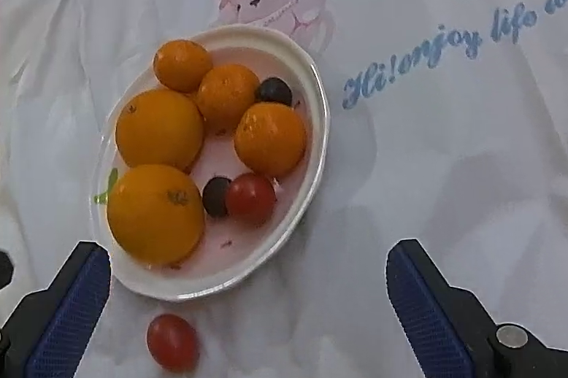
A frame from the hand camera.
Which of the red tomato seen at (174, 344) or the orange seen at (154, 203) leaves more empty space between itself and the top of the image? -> the red tomato
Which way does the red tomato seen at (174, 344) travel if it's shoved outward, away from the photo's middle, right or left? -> left
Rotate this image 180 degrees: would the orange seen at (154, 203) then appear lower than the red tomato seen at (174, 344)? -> yes
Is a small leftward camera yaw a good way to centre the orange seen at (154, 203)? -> yes
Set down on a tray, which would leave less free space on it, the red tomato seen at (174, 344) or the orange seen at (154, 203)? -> the orange
